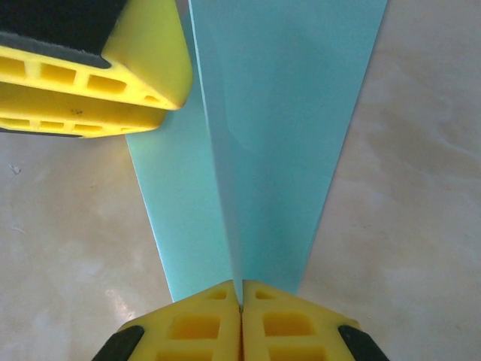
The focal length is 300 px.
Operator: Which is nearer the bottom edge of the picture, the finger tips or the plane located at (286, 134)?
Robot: the finger tips
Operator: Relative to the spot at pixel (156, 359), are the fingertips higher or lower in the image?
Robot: higher
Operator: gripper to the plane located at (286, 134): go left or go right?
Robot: right
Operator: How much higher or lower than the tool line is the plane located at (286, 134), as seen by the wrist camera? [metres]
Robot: up 0.039 m
